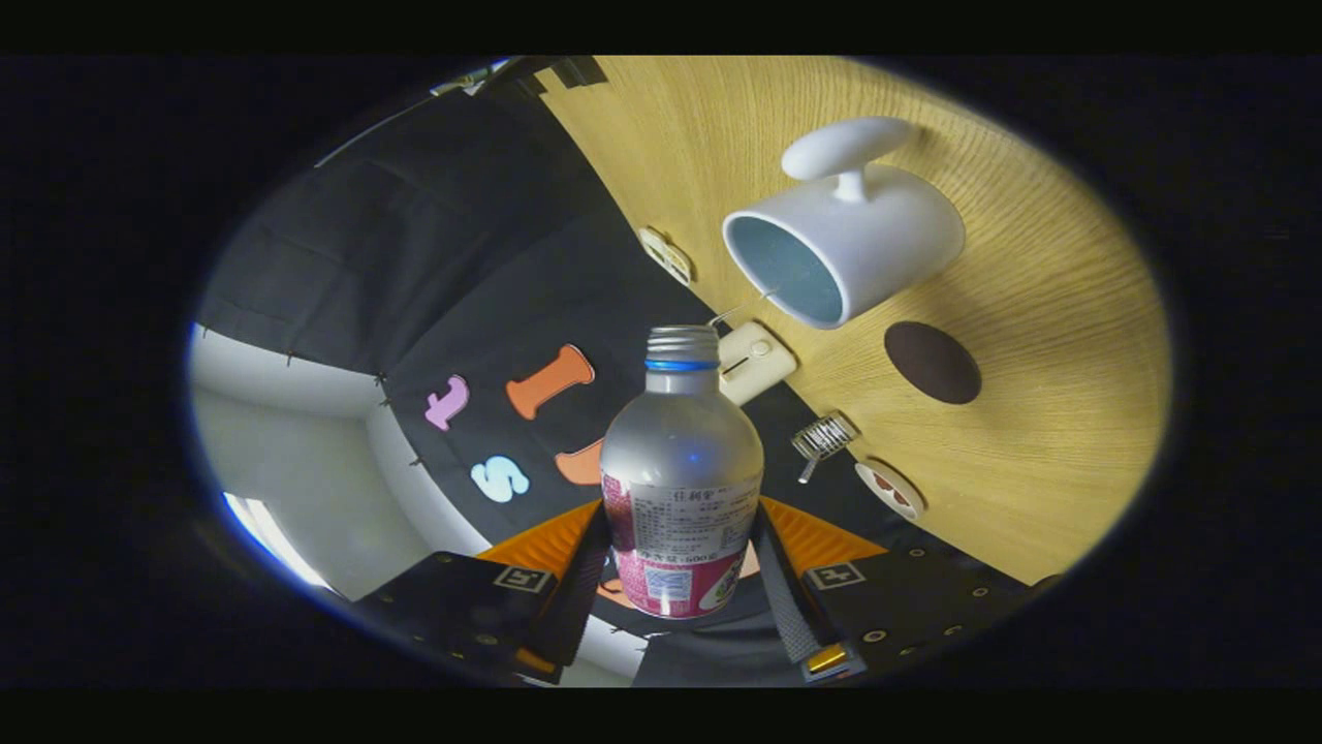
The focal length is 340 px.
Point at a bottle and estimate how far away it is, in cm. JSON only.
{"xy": [682, 447], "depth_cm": 10.5}
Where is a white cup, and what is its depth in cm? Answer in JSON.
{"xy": [851, 236], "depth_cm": 8.2}
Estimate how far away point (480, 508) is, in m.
0.98
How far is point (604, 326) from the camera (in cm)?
91.1
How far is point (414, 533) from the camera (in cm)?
143.4
